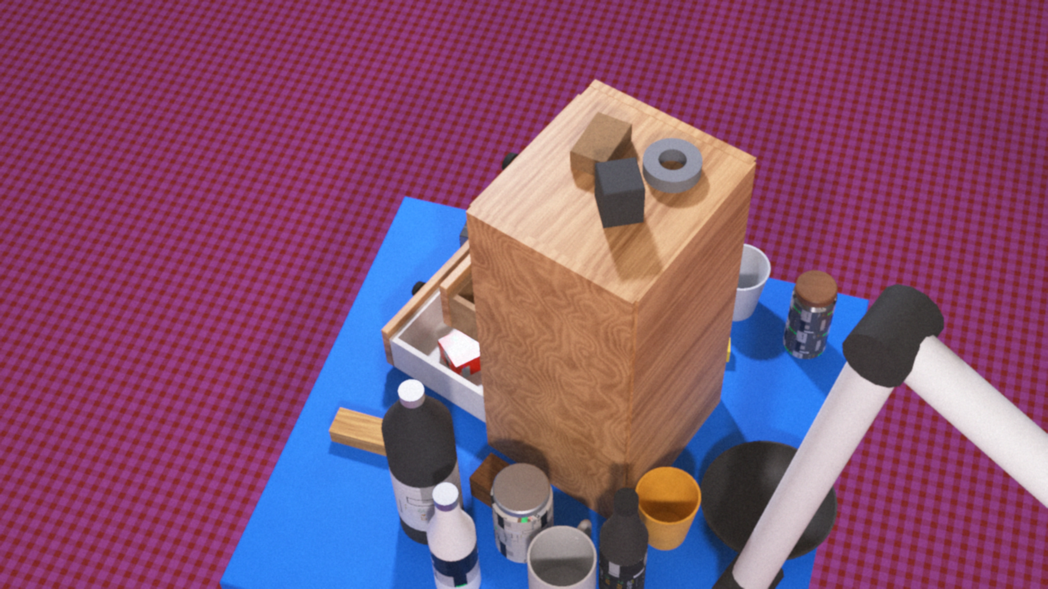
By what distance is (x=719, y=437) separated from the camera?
6.483 ft

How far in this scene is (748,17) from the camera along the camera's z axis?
3.709m

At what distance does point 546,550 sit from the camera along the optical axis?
1810 millimetres

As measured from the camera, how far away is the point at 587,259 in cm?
153.2

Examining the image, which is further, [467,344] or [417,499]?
[467,344]

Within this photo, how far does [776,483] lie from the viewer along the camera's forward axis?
1.923m

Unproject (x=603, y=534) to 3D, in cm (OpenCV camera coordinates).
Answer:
(9.8, 29.4, 172.4)

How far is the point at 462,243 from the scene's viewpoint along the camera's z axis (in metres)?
2.176

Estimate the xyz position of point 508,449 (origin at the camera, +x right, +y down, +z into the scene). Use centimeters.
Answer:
(-2.1, 21.4, 194.7)

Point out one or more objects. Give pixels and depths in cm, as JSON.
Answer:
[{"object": "cup", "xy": [667, 505], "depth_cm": 189.4}, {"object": "mug", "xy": [562, 559], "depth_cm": 184.2}]

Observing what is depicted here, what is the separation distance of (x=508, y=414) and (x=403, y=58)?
1.964m

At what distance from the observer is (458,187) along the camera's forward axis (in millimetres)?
3379

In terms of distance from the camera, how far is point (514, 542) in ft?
5.966

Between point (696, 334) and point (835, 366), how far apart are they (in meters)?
0.386

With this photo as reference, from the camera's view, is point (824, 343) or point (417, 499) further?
point (824, 343)

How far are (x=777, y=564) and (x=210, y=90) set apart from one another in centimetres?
246.7

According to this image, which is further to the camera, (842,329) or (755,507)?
(842,329)

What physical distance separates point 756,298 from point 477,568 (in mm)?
581
